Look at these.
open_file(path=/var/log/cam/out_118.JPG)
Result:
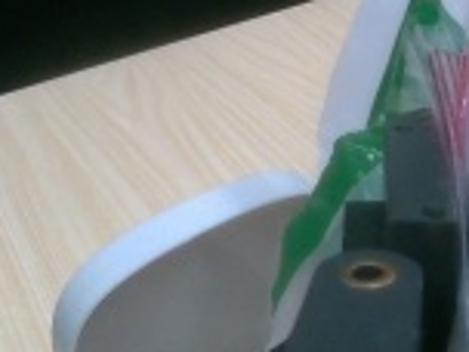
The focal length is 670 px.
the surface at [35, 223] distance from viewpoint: 414mm
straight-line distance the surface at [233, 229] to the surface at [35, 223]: 284mm
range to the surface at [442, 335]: 78mm
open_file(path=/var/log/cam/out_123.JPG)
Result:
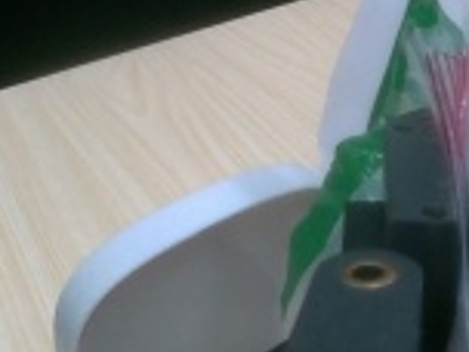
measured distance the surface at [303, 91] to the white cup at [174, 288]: 348mm
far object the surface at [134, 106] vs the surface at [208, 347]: the surface at [134, 106]
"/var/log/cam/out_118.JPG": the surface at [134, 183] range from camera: 431mm
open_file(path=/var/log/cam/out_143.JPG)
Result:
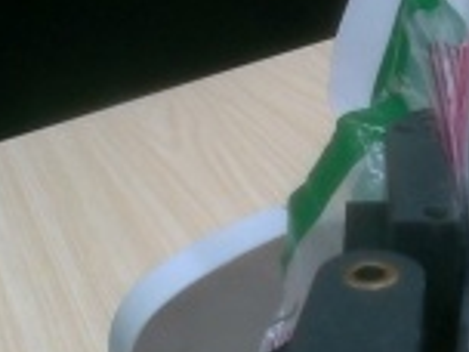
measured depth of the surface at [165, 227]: 443mm
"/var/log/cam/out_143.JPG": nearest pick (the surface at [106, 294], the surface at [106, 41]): the surface at [106, 294]
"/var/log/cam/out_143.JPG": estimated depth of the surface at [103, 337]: 383mm
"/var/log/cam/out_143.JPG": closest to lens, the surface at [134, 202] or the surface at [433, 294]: the surface at [433, 294]
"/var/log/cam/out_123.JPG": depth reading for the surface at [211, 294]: 157mm
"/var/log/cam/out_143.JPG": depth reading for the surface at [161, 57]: 1128mm
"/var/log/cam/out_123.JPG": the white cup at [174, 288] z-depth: 149mm
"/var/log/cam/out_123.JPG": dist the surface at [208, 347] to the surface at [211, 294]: 17mm
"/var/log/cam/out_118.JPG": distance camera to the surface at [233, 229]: 152mm
